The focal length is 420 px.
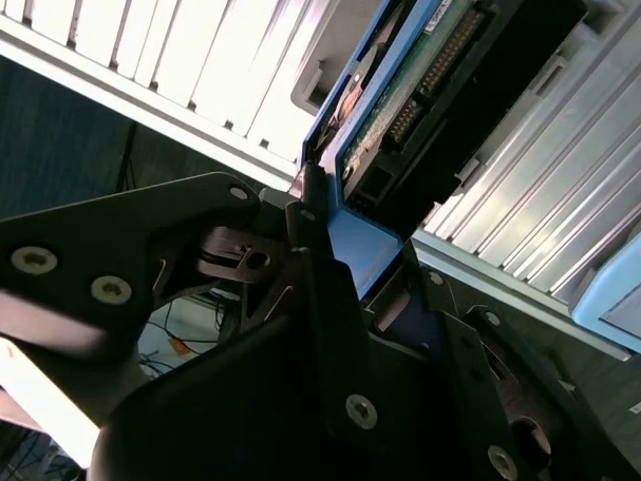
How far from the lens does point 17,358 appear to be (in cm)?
6.7

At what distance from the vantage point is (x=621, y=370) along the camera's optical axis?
5.865 ft

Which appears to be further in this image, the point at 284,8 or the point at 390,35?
the point at 284,8

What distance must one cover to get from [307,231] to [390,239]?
0.033 m

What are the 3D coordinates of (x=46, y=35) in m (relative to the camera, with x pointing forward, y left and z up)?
(0.381, 0.253, 0.190)

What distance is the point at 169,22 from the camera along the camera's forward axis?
0.375 m

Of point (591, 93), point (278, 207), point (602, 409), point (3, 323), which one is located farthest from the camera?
point (602, 409)

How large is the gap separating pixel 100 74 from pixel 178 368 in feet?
1.387

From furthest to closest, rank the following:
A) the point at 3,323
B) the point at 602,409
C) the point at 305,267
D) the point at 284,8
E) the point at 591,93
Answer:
the point at 602,409 > the point at 591,93 > the point at 284,8 > the point at 305,267 > the point at 3,323

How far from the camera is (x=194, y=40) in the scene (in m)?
0.383

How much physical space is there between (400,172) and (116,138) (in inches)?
52.82

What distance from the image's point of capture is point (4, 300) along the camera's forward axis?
63 millimetres

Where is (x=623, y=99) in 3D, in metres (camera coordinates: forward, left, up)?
(0.403, -0.294, 0.137)

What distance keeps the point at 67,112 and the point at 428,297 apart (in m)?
1.418

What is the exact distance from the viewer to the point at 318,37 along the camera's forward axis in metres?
0.377

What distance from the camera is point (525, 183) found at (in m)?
0.449

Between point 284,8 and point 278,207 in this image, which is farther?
point 284,8

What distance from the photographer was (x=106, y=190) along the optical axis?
4.453 ft

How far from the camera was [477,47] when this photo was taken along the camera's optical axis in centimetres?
10.8

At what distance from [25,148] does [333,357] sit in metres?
1.562

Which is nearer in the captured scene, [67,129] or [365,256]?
[365,256]

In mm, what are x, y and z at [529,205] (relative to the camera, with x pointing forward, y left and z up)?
(463, -232, 39)
